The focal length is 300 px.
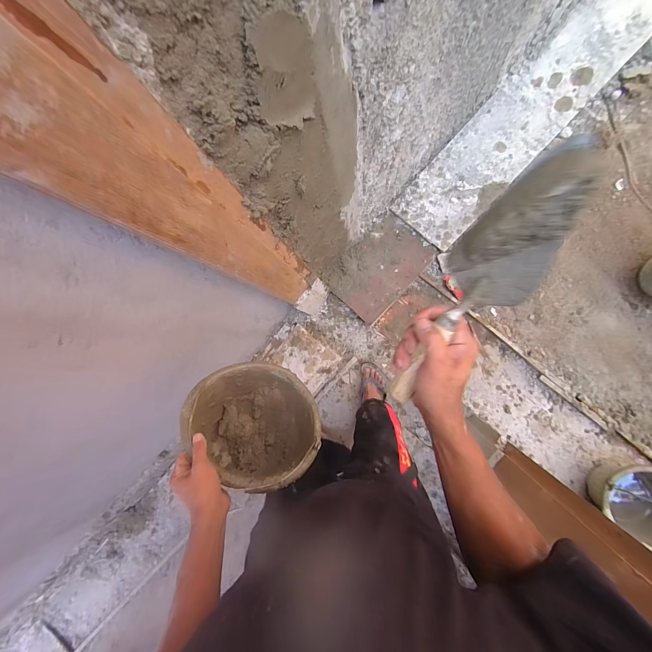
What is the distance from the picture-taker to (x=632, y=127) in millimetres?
1176

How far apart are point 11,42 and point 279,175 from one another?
403mm

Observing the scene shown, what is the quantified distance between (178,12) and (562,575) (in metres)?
0.666

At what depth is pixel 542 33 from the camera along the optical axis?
3.619ft

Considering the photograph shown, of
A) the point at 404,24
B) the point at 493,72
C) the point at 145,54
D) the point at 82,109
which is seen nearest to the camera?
the point at 82,109

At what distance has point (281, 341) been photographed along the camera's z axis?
129.9cm

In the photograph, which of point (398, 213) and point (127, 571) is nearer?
point (398, 213)

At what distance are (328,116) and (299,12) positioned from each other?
189 mm

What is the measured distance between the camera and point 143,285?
1.726ft

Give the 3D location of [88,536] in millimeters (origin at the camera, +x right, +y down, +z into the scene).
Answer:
(-1120, 991, 1421)

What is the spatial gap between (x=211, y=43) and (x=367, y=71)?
1.130 feet

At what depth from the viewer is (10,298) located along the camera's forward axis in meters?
0.372

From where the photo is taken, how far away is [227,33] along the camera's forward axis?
34.1 cm

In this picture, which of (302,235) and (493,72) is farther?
(493,72)

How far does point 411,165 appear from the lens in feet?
3.674

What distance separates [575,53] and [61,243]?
5.944 ft

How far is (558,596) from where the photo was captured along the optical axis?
267 mm

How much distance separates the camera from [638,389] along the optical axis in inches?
43.19

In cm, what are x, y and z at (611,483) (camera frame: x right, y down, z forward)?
(87.9, 48.5, 91.5)

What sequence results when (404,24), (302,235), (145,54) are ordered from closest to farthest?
(145,54), (404,24), (302,235)

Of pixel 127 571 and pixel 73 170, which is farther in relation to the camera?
pixel 127 571

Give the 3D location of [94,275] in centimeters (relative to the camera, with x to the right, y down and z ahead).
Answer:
(-34.3, -7.5, 43.9)

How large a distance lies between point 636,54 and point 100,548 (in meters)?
3.281
